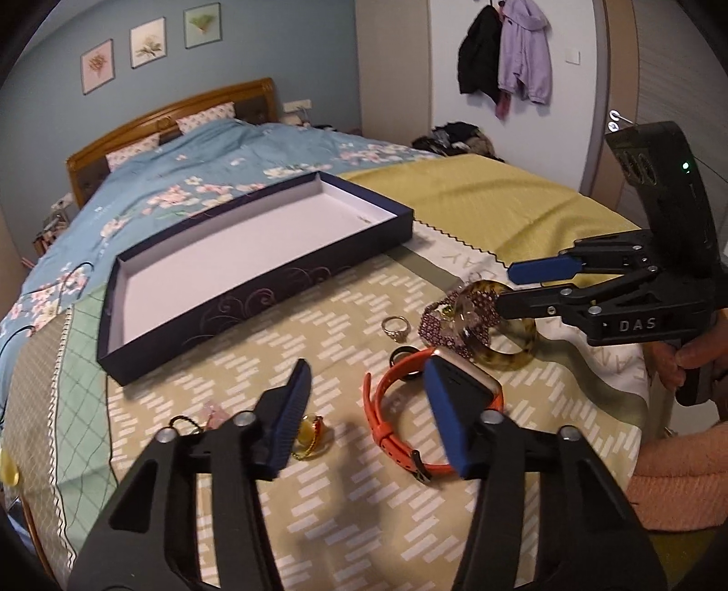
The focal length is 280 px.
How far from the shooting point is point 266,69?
1641 millimetres

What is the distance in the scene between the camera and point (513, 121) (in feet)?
4.202

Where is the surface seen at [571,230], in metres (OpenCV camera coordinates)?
(0.264, -0.080, 0.284)

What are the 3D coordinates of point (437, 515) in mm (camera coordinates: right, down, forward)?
(32, 102, 95)

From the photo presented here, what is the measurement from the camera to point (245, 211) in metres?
0.323

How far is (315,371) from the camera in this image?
0.163 metres

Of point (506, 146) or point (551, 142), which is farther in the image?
point (506, 146)

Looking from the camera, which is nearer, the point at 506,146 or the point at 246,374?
the point at 246,374

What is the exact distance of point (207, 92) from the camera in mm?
1458

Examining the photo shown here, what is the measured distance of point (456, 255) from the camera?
248mm

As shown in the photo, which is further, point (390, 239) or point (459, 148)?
point (459, 148)

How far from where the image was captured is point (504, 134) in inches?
54.44

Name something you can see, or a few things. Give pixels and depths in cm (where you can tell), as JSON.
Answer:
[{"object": "gold ring", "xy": [312, 433]}, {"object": "blue floral bedspread", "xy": [204, 150], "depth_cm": 128.8}, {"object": "dark blue box", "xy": [255, 291], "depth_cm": 18.8}, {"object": "tortoiseshell bangle", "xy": [503, 358]}, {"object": "patterned cloth", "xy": [318, 477], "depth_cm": 11.4}, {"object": "black ring", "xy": [393, 355]}]

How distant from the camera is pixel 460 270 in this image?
9.04 inches

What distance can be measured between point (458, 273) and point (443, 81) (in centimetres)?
200.5

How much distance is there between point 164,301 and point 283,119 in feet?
7.854

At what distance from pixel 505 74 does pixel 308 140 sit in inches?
44.42

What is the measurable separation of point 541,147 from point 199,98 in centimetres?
236.0
